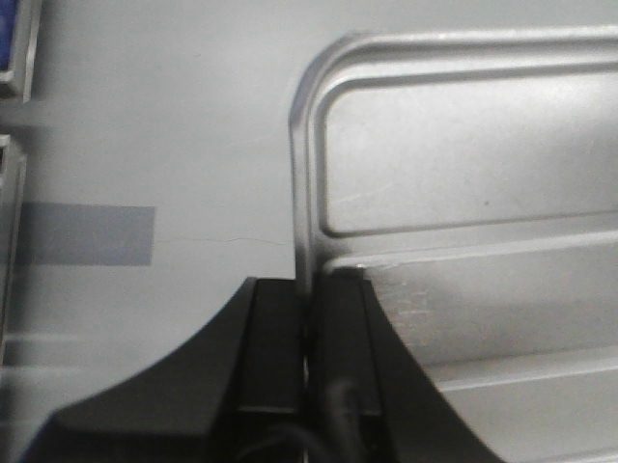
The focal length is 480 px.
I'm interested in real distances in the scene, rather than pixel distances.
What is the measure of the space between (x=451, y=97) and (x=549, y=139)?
1.31 inches

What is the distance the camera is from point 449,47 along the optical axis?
12.8 cm

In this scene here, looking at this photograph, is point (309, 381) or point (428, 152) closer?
point (309, 381)

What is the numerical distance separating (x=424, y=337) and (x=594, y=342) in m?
0.058

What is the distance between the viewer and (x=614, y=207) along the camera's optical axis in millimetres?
150

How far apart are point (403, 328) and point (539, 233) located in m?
0.050

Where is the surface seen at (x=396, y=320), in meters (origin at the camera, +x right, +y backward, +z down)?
(0.029, -0.139, 0.032)

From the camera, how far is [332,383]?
2.99 inches

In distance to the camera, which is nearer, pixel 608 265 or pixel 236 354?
pixel 236 354

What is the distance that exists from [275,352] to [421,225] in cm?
6.8

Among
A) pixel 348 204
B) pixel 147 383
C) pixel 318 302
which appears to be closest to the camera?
pixel 147 383

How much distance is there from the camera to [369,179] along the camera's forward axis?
135mm

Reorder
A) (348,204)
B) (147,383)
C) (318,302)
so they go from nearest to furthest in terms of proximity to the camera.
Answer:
(147,383)
(318,302)
(348,204)

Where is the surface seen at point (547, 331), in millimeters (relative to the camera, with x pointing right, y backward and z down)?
(78, -151, 38)

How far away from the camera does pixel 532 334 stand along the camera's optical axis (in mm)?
150

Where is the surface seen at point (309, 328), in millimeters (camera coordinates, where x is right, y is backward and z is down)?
(2, -101, 25)

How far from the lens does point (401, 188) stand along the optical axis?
13.7 cm

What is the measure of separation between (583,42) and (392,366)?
0.362 feet

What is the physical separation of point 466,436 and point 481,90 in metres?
0.103

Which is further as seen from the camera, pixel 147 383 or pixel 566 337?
pixel 566 337

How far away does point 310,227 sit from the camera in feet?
0.424

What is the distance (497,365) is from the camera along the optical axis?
0.149 meters

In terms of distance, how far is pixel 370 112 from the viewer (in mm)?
134
